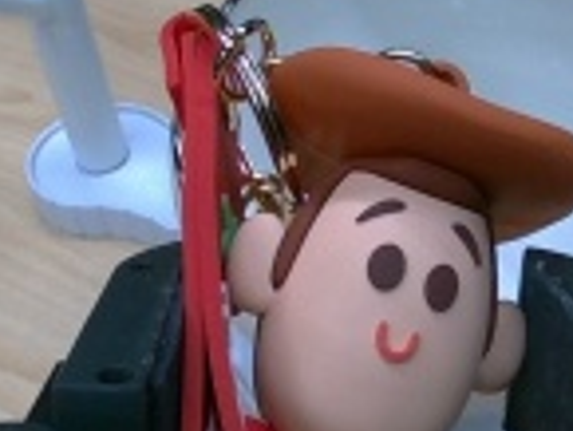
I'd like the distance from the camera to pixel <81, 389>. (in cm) ~7.1cm
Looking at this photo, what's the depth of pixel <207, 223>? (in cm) ~9.2cm
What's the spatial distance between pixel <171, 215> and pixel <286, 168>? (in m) ~0.209m
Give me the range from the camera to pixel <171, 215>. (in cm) ~30.1cm
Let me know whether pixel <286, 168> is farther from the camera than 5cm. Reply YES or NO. YES
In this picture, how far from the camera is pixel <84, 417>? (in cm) ~7.1cm
